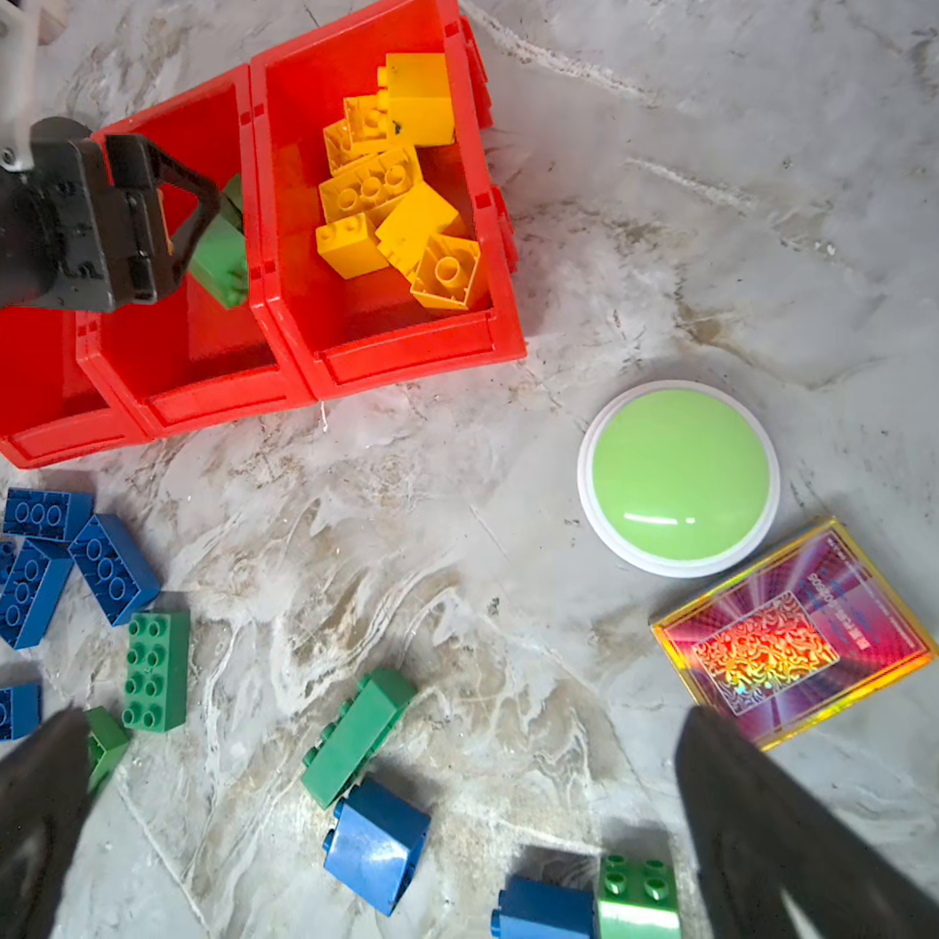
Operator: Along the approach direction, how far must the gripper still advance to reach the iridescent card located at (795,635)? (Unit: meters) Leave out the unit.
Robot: 0.117
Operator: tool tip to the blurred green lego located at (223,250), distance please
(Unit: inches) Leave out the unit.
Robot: 13.0
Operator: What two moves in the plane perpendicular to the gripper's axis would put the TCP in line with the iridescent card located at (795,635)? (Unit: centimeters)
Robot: 17.3 right, 10.6 down
